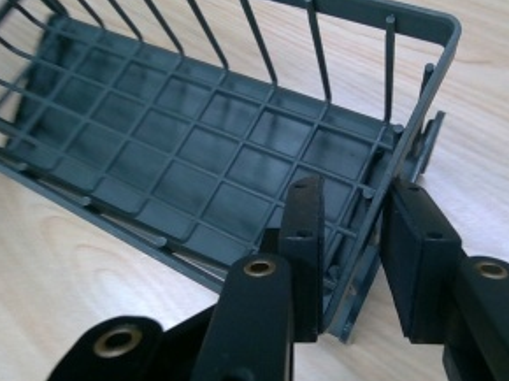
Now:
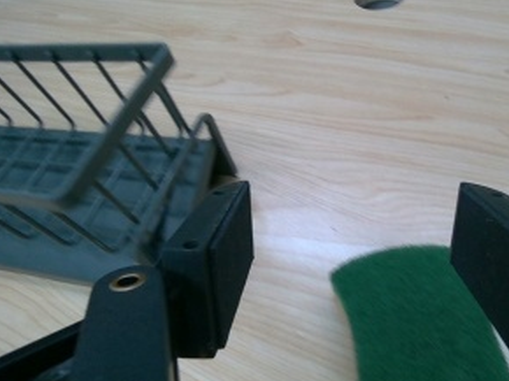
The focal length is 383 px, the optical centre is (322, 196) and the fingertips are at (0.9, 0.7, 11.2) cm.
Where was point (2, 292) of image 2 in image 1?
[115, 266]
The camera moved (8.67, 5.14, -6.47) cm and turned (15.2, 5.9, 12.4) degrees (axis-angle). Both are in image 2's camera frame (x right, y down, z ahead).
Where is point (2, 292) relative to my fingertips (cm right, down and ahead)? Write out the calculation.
Same point in image 1: (115, 266)
Lens distortion: small
Corrected for the turn = (115, 266) rotated by (-15.2, -5.9, -12.4) degrees = (70, 445)
Shift in y = 445 - 292 = 153 px
Pixels from centre = 445 - 196 = 249 px
Depth = (focal length * move down - pixels from centre * move ahead) / shift = (383 * 5.14 - 249 * (-6.47)) / 153 = (1968.62 - (-1611.03)) / 153 = 3579.65 / 153 = 23.4 cm
Right of the camera: about -19.8 cm
Down from the camera: about 5.9 cm
From the fingertips = (right, down, depth) - fingertips = (-19.8, 5.9, 23.4) - (0.9, 0.7, 11.2) = (-20.7, 5.2, 12.2) cm
Between the fingers? no
